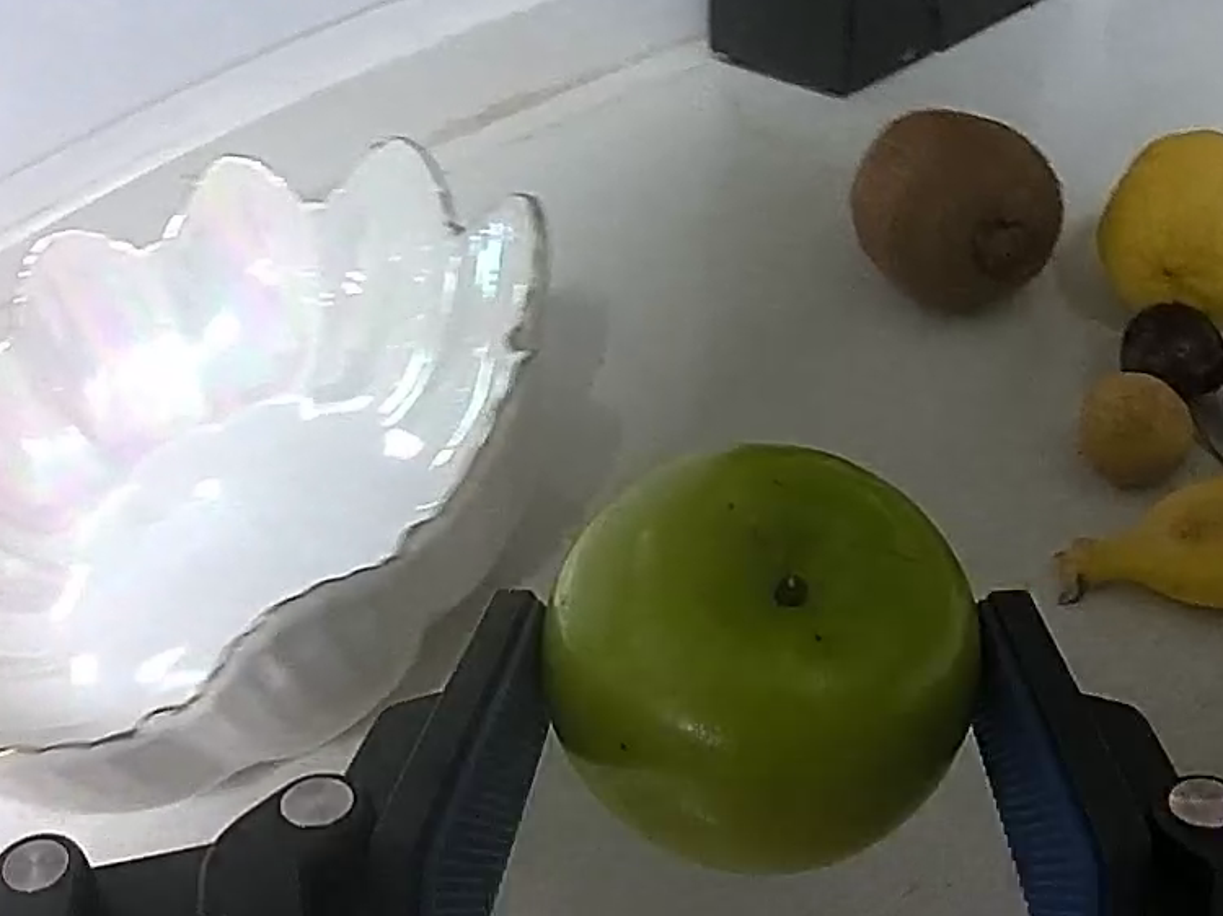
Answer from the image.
Placing a thin print of this photo face up on a lightbox and looking down, which side would the shell-shaped white dish at x=149, y=541 appear on: right or left?
Options: right | left
Answer: left
If something struck the shell-shaped white dish at x=149, y=541 on its left as seen in the photo, would the shell-shaped white dish at x=149, y=541 move toward the edge or the middle of the frame?
Options: the edge | the middle
Answer: the middle
